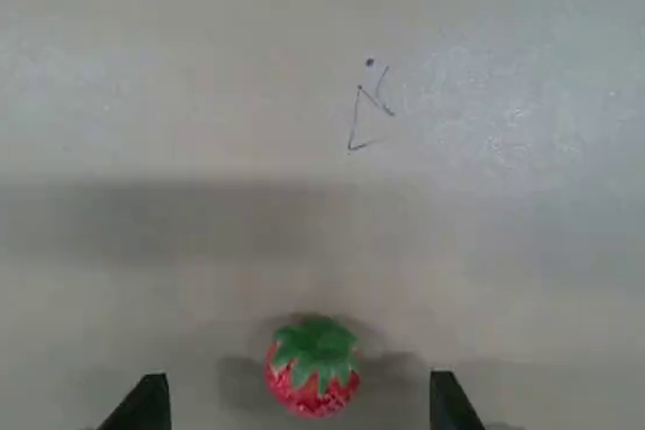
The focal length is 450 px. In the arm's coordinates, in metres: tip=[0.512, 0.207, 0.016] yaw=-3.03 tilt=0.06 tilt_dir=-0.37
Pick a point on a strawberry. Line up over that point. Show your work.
Strawberry: pixel (311, 366)
Where the gripper would land: (303, 376)
Error right in the picture: about 0.004 m
Error up in the picture: about 0.008 m
Picture right, in the arm's axes = (cos(yaw), sin(yaw)) = (cos(-3.03), sin(-3.03)) = (-0.994, -0.111)
Picture up, in the arm's axes = (-sin(yaw), cos(yaw)) = (0.111, -0.994)
Move = error right * picture right + error up * picture up = 0.004 * (-0.994, -0.111) + 0.008 * (0.111, -0.994) = (-0.003, -0.008) m
New position = tip + move = (0.512, 0.207) + (-0.003, -0.008) = (0.509, 0.199) m
Length of the move = sqrt((-0.003)^2 + (-0.008)^2) = 0.009 m
Lined up before moving (within 0.02 m)? 0.009 < 0.02, so yes
